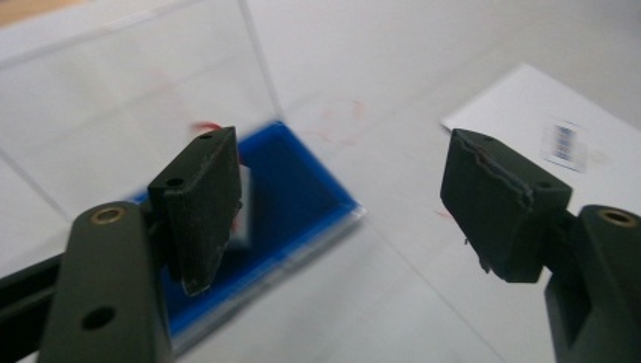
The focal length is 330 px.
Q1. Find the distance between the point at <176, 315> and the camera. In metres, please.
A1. Estimated at 0.157 metres.

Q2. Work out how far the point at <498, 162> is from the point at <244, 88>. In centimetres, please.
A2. Roughly 21.4 centimetres in a straight line.

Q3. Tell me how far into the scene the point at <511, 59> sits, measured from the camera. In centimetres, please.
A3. It's about 28.1 centimetres away.

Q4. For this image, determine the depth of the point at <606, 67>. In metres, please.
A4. Close to 0.279 metres.

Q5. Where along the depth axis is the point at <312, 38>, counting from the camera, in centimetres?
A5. Approximately 29.4 centimetres.

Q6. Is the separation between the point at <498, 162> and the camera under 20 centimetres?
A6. yes

